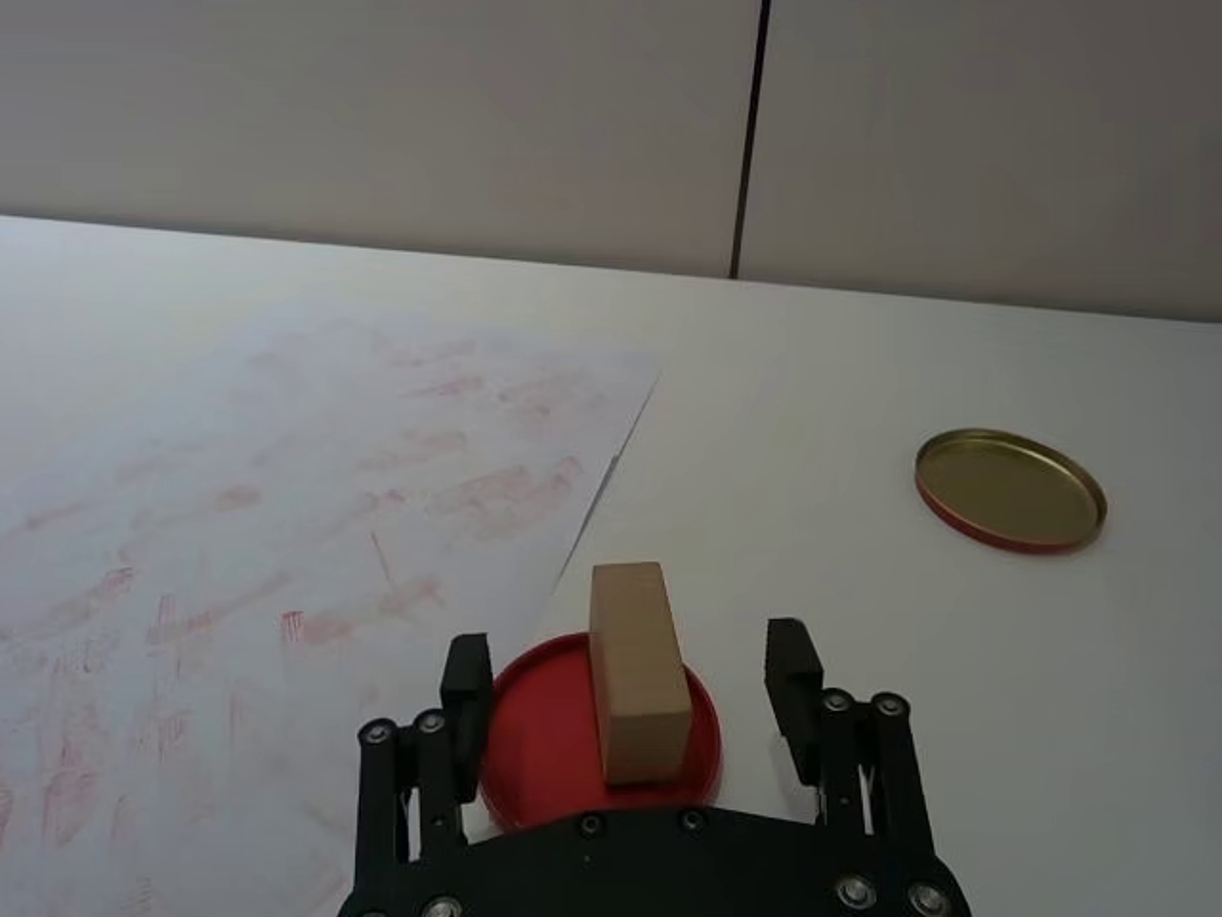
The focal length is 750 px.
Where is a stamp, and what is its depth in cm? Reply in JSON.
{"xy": [636, 669], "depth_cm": 17.3}
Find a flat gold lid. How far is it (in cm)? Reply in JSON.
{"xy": [1007, 491], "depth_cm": 28.5}
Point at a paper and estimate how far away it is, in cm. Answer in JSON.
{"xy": [287, 535], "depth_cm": 25.9}
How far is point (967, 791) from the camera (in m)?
0.194
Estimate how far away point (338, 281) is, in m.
0.406
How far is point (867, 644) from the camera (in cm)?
23.0
